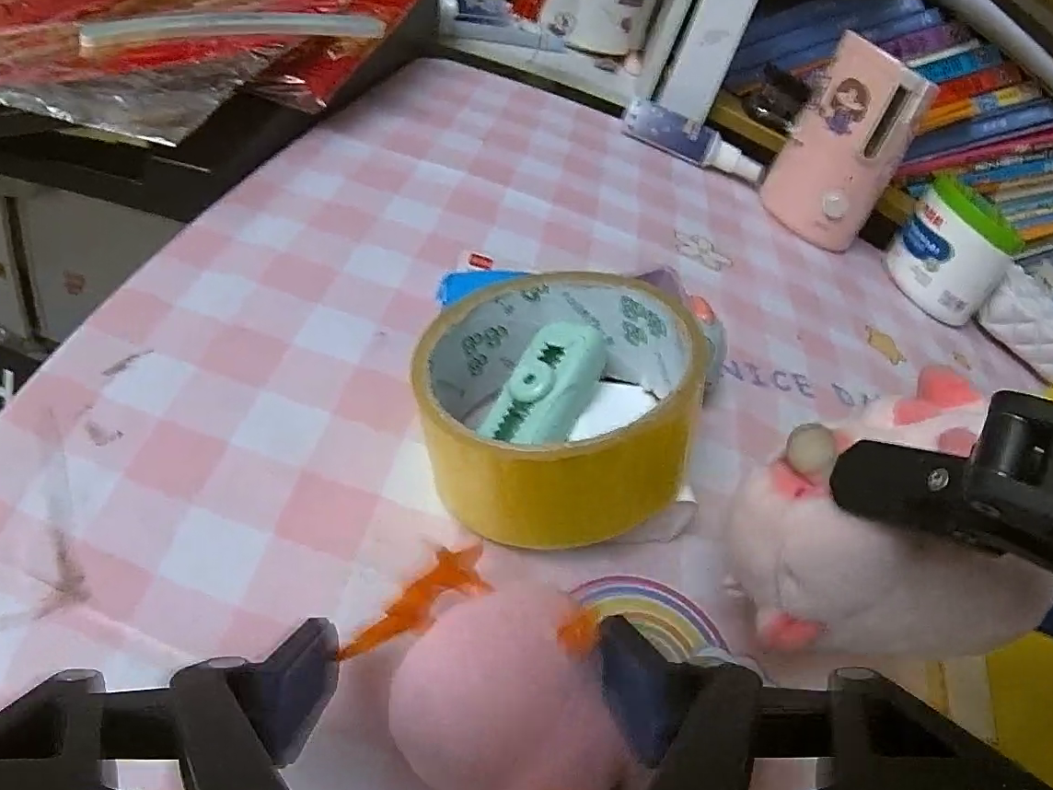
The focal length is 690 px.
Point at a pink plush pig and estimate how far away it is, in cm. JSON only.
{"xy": [828, 579], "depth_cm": 14.3}
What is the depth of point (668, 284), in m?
0.258
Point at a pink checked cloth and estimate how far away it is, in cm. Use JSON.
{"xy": [220, 455], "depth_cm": 20.9}
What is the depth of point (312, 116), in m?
0.354
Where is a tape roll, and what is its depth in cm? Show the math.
Position in the image: (584, 492)
Opposite edges: (419, 411), (699, 411)
Apparent span = 699 - 419 = 280 px
Actual span ≈ 7.9 cm
Distance = focal length * actual span / apparent span = 690 * 7.9 / 280 = 19.5 cm
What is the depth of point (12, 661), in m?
0.150
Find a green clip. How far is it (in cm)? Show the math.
Position in the image: (552, 384)
Opposite edges: (514, 369), (584, 411)
Apparent span = sqrt((584 - 514)^2 + (411 - 369)^2) = 82 px
Actual span ≈ 2.6 cm
Distance = focal length * actual span / apparent span = 690 * 2.6 / 82 = 21.9 cm
